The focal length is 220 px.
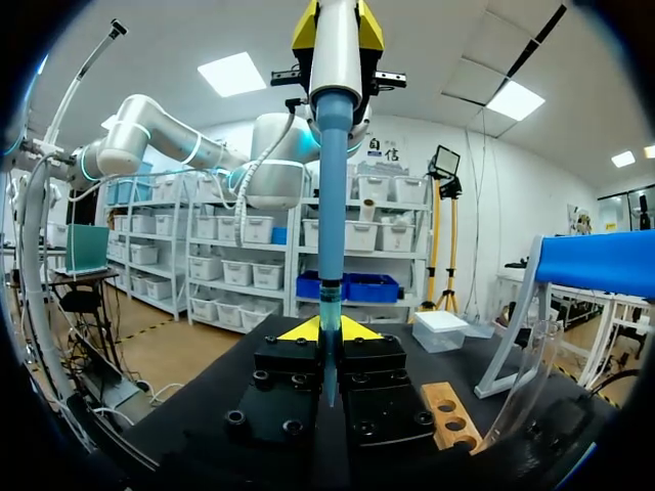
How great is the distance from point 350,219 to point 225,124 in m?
2.276

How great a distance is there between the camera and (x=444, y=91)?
164.5 cm

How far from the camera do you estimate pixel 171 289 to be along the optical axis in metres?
2.303

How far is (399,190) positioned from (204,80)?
7.812 ft

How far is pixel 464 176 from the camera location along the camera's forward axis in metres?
2.206

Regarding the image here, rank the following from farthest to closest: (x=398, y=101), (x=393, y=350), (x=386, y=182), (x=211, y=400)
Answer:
(x=398, y=101) → (x=386, y=182) → (x=211, y=400) → (x=393, y=350)

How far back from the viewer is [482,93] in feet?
4.778

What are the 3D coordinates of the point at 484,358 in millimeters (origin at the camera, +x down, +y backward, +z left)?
(265, -335, -340)

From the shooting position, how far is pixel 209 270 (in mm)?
1901

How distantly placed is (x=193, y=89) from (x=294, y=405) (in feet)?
9.515

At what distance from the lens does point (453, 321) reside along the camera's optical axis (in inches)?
17.27

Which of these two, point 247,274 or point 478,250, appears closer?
point 247,274

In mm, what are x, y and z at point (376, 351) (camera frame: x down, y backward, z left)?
(45, -77, -18)

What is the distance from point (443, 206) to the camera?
7.198 feet

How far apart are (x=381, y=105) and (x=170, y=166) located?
3087mm

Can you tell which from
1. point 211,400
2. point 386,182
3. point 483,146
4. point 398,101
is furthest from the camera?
point 483,146

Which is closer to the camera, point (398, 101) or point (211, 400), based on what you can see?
point (211, 400)

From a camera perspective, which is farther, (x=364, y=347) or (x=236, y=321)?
(x=236, y=321)

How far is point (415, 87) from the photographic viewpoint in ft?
5.605

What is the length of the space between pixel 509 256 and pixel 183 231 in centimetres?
416.0

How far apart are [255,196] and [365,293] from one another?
1.482 metres

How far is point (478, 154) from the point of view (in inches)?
86.26

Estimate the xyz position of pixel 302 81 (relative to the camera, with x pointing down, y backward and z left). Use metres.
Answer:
(-0.156, -0.170, 0.029)
